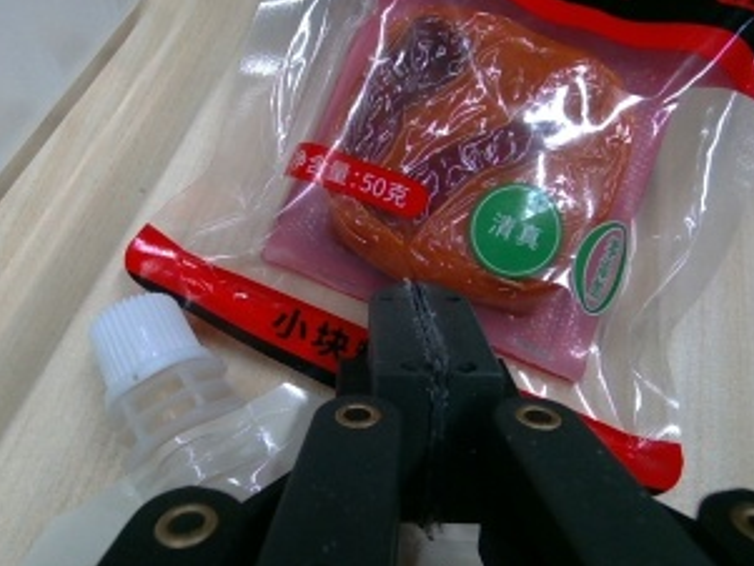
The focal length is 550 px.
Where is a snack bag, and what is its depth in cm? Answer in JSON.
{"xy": [497, 146], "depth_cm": 10.8}
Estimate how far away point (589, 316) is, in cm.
11.0
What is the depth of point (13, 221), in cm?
12.2
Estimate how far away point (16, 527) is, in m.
0.10
